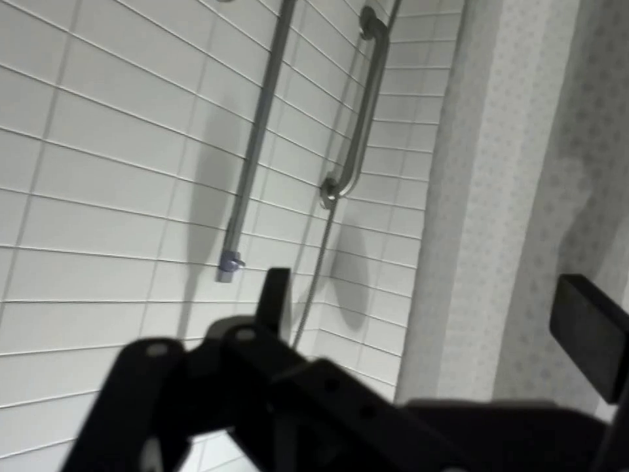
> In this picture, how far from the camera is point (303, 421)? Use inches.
Approximately 3.4 inches
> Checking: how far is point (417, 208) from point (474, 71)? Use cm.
Approximately 103.8 centimeters
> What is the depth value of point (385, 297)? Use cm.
Approximately 123.5 centimeters
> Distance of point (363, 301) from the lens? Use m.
Approximately 1.269 meters
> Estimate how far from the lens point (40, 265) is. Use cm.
Approximately 69.7 centimeters
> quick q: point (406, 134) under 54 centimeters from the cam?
No
